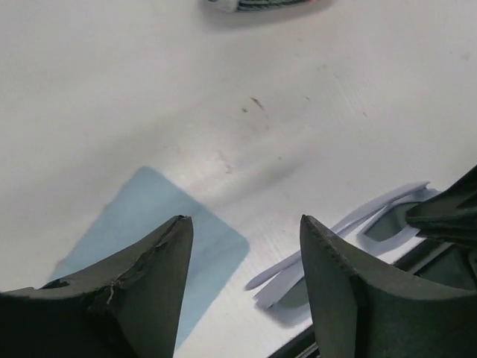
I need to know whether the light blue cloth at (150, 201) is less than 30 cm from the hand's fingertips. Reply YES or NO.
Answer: YES.
